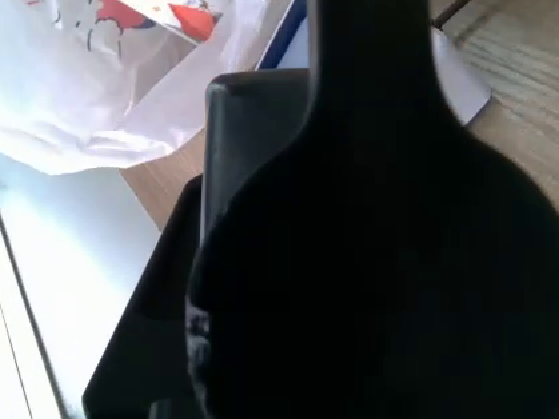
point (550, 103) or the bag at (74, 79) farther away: the bag at (74, 79)
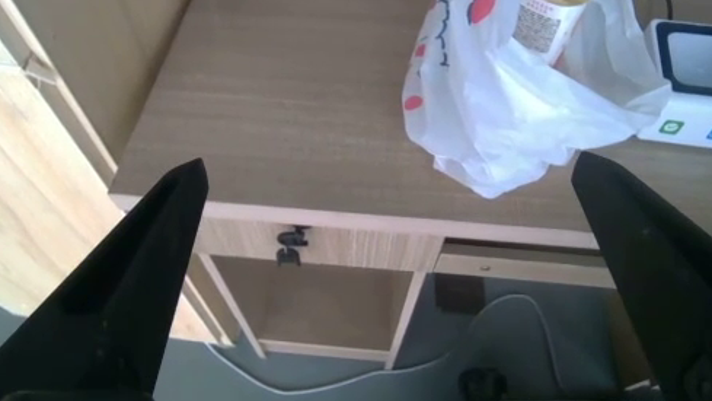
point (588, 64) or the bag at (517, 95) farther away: point (588, 64)
